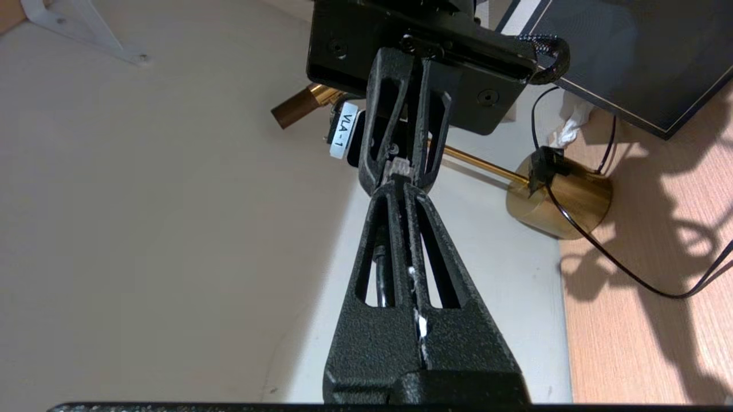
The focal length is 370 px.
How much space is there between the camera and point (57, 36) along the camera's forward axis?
1.588ft

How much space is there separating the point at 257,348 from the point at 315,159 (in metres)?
0.263

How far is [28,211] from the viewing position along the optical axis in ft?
1.232

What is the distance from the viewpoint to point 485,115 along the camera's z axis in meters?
0.204

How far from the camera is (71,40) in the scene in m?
0.489

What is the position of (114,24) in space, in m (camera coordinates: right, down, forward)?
(-0.354, -0.264, 0.523)

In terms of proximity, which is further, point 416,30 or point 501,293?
point 501,293

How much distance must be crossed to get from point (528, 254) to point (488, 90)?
0.484 m

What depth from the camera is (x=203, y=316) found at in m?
0.386

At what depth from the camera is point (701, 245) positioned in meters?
0.418

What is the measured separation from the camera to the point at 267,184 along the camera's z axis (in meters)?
0.485

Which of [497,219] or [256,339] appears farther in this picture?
[497,219]

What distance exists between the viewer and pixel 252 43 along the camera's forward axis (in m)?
0.599

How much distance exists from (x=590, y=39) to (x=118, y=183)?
0.584 metres

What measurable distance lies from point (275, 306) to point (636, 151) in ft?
1.852

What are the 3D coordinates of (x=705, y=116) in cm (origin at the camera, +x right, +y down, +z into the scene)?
(43.6, -12.0, 46.7)

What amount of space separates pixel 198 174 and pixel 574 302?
578 millimetres

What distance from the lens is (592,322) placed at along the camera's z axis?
52.7cm

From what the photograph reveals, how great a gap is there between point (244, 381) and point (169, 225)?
0.189 meters

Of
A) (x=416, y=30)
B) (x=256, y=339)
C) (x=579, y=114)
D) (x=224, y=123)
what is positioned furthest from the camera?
(x=579, y=114)

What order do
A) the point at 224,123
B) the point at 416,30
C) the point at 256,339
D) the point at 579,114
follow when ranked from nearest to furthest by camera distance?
the point at 416,30
the point at 256,339
the point at 224,123
the point at 579,114

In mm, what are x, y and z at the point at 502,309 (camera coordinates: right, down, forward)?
(199, 142, 533)

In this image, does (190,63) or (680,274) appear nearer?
(680,274)
